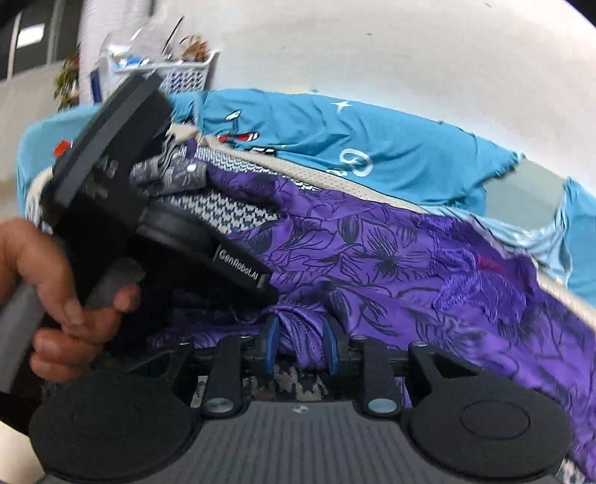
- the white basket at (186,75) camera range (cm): 74.9
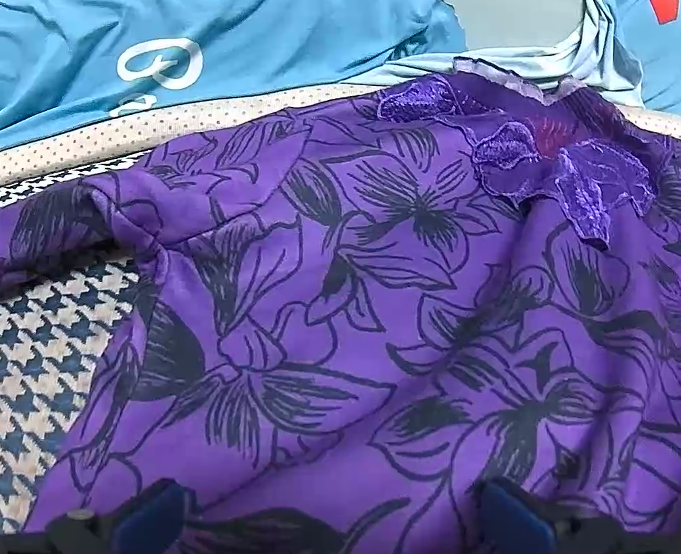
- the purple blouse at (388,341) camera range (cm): 21.9
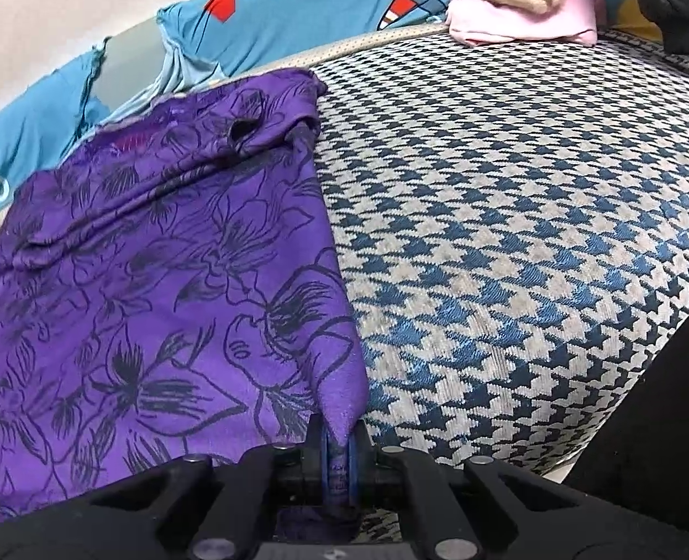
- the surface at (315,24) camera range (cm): 54.7
